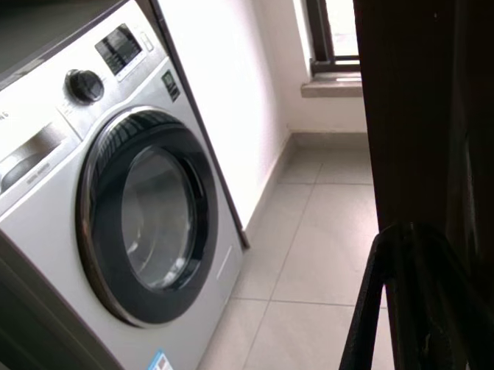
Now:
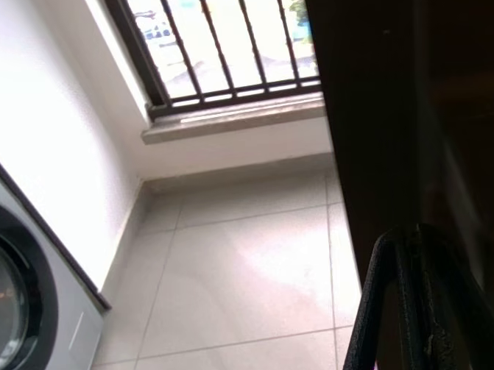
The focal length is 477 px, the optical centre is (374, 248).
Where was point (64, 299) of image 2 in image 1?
[221, 231]
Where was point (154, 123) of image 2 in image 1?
[314, 77]
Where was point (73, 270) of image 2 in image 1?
[229, 205]
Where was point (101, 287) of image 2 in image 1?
[245, 226]
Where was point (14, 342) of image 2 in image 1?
[181, 261]
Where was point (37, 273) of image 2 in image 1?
[208, 201]
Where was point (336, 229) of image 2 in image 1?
hidden
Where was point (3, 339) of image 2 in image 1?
[172, 256]
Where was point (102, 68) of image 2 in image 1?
[282, 18]
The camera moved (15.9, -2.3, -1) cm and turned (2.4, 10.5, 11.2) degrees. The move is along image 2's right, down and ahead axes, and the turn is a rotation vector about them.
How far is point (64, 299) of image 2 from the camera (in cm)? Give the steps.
In image 1: (221, 231)
Lens distortion: small
Corrected for the turn = (221, 231) rotated by (-2.4, -10.5, -11.2) degrees = (119, 292)
Parallax in x = 119 - 64 = 55 px
Pixels from centre = 119 - 374 = -255 px
Depth = (focal length * move right - pixels from centre * move ahead) / parallax = (477 * 15.9 - (-255) * (-1)) / 55 = (7584.3 - 255) / 55 = 7329.3 / 55 = 133.3 cm
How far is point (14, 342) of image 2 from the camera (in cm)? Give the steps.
In image 1: (181, 261)
Lens distortion: small
Corrected for the turn = (181, 261) rotated by (-2.4, -10.5, -11.2) degrees = (79, 333)
Parallax in x = 79 - 14 = 65 px
Pixels from centre = 79 - 374 = -295 px
Depth = (focal length * move right - pixels from centre * move ahead) / parallax = (477 * 15.9 - (-295) * (-1)) / 65 = (7584.3 - 295) / 65 = 7289.3 / 65 = 112.1 cm
